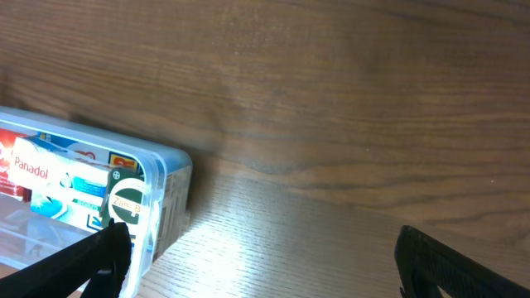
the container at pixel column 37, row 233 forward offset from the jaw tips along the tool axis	7.0 inches
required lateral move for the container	Left
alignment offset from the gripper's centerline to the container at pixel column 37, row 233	Left by 10.9 inches, down by 6.3 inches
